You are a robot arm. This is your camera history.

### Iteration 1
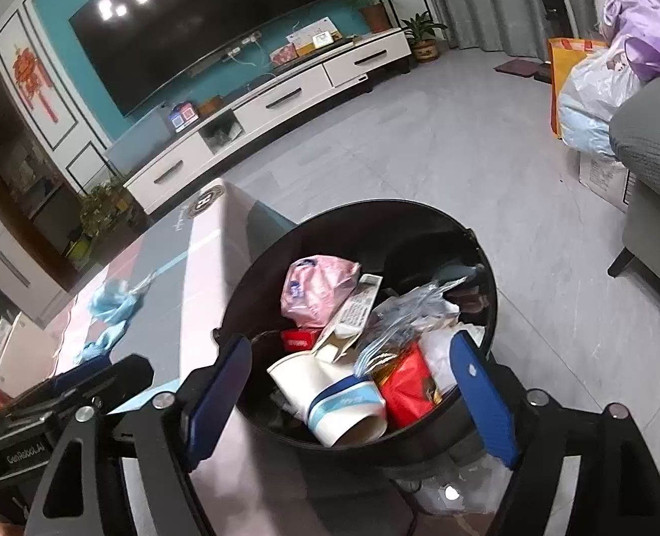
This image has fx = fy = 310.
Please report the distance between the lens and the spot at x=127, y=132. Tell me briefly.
Close to 1.481 meters.

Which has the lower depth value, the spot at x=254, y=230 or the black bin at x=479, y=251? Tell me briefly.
The closer one is the black bin at x=479, y=251.

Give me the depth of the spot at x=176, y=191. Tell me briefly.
Depth: 1.762 meters.

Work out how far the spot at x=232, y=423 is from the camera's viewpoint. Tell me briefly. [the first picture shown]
Around 0.204 meters.


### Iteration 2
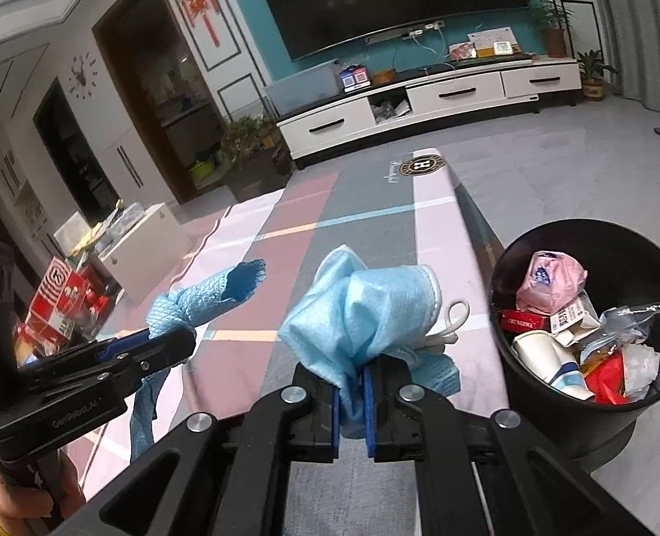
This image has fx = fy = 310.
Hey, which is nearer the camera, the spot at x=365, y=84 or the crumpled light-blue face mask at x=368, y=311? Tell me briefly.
Closer: the crumpled light-blue face mask at x=368, y=311

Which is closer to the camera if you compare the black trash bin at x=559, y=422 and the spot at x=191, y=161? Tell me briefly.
I'd say the black trash bin at x=559, y=422.

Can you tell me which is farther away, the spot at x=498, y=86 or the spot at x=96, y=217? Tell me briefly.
Looks like the spot at x=96, y=217.


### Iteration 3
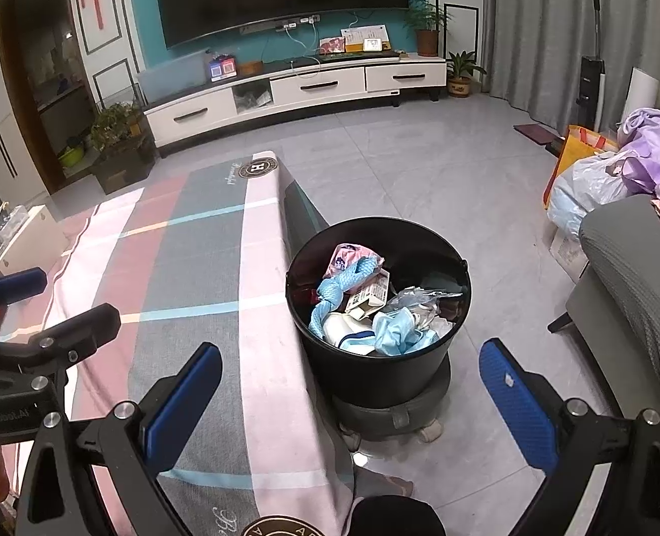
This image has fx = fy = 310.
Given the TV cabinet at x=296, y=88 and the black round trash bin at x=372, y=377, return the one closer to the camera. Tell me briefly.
The black round trash bin is in front.

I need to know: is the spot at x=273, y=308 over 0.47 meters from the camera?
no

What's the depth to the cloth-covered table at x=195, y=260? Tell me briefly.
I'd estimate 0.434 meters.

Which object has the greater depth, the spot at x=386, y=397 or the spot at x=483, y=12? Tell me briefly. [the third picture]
The spot at x=483, y=12 is further.

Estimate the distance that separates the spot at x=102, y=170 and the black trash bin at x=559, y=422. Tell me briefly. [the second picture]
Roughly 3.827 meters.

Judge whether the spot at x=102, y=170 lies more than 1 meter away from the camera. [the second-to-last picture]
yes

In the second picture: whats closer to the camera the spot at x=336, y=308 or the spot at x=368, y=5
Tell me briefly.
That's the spot at x=336, y=308.

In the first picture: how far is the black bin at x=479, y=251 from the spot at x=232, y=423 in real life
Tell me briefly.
Roughly 0.218 meters.

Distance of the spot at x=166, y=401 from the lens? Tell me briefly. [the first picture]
It's roughly 0.070 meters from the lens.

